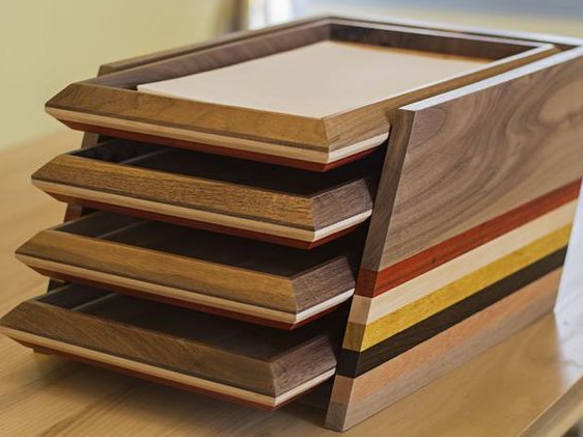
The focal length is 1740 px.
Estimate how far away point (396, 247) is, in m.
1.316
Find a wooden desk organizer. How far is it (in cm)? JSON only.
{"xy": [313, 208], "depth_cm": 125.8}
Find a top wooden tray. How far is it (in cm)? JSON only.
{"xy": [286, 88], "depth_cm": 146.4}
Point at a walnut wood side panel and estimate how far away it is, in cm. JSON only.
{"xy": [466, 216], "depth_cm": 139.6}
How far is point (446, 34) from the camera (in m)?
1.652
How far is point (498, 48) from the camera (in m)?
1.606
